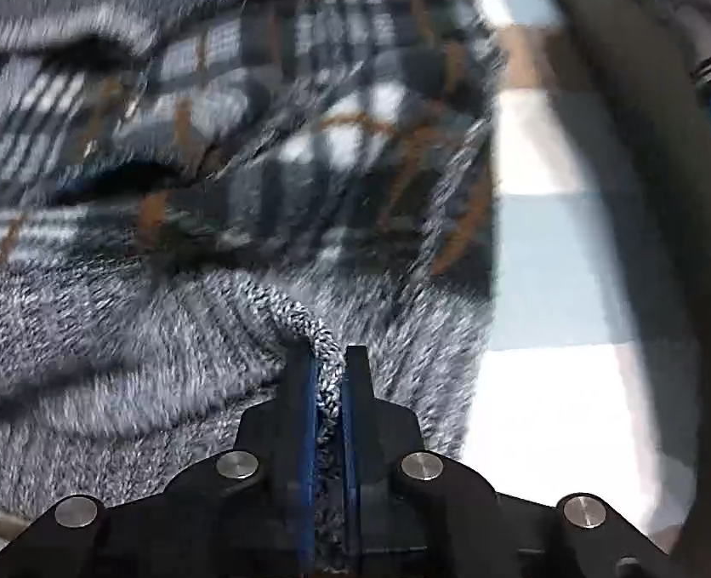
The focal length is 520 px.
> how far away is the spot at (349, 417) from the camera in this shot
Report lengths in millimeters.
Approximately 95 mm
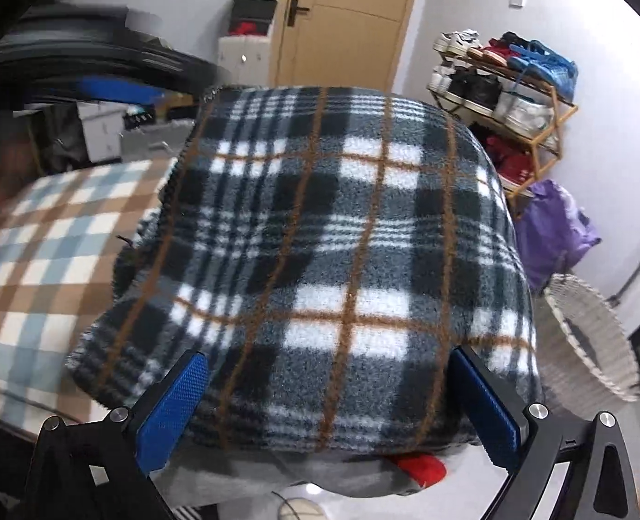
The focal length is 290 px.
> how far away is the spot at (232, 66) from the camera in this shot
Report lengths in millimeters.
Approximately 1079 mm
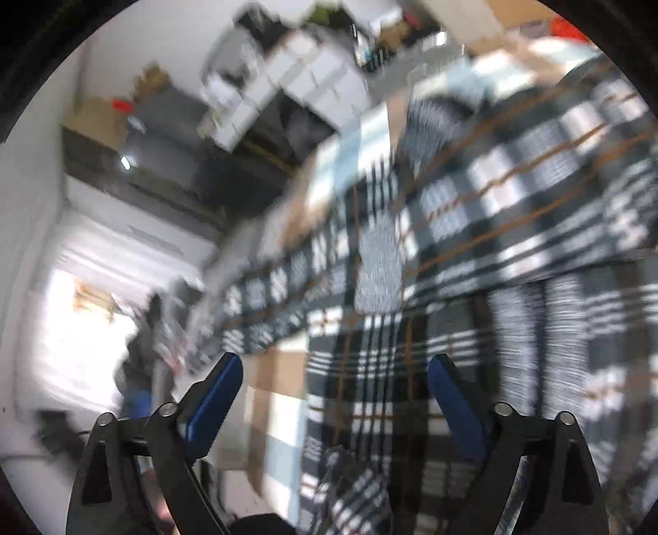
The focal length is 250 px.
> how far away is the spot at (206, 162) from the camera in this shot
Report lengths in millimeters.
Approximately 1308 mm
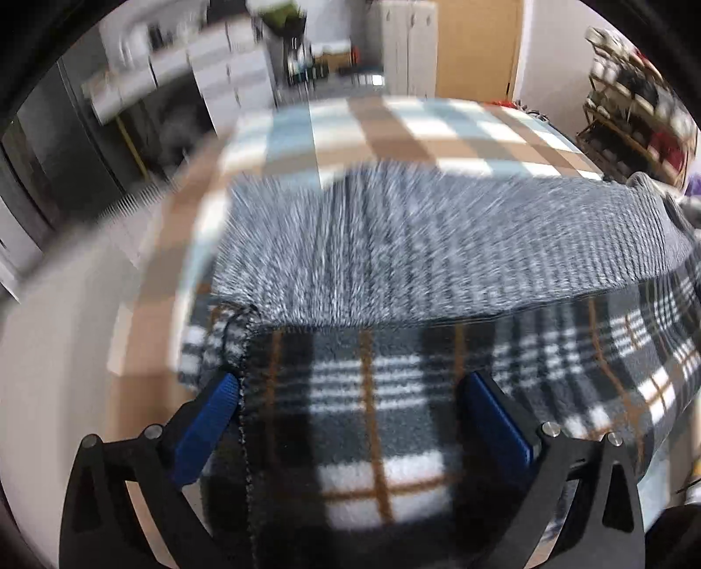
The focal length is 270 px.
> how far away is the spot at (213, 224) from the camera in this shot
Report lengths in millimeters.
Approximately 204 mm
